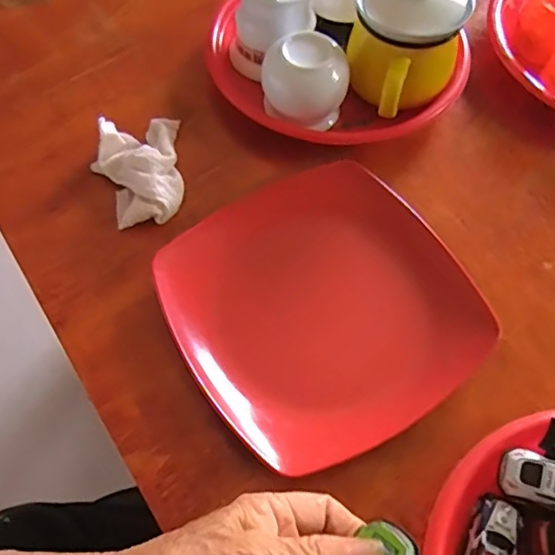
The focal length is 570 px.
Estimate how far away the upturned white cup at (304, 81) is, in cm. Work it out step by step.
Endpoints: (313, 30), (313, 129)
Actual span ≈ 8.6 cm
Span in pixels = 129 − 30 = 99 px
Depth = focal length × actual span ÷ span in pixels = 570 × 8.6 ÷ 99 = 49.5 cm
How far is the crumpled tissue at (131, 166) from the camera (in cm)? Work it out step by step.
Endpoints: (158, 118), (158, 224)
Actual span ≈ 8.8 cm
Span in pixels = 224 − 118 = 106 px
Depth = focal length × actual span ÷ span in pixels = 570 × 8.8 ÷ 106 = 47.3 cm
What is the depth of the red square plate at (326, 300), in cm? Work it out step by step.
Endpoints: (245, 198), (402, 431)
Actual span ≈ 20.7 cm
Span in pixels = √((402 − 245)² + (431 − 198)²) = 281 px
Depth = focal length × actual span ÷ span in pixels = 570 × 20.7 ÷ 281 = 42.0 cm
